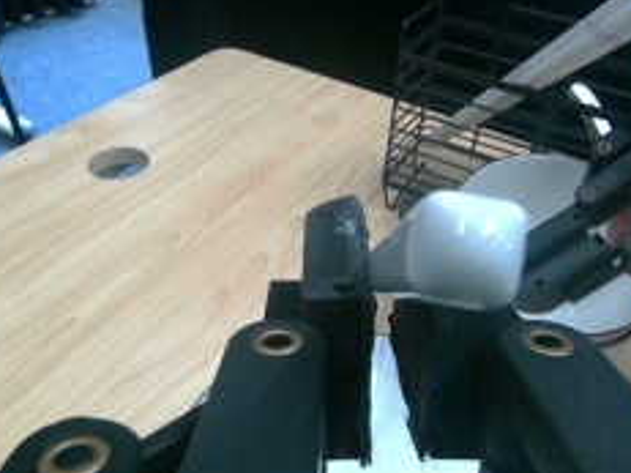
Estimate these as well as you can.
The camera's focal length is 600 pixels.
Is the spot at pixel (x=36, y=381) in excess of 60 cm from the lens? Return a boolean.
False

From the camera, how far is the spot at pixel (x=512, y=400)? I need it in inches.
Approximately 2.7 in.

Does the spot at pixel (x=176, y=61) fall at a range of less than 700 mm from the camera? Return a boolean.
False

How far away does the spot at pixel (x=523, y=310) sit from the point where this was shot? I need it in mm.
Approximately 229 mm.

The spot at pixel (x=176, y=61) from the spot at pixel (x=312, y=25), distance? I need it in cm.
Approximately 37.9 cm.

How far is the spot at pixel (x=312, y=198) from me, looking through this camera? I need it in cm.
Approximately 47.5 cm.

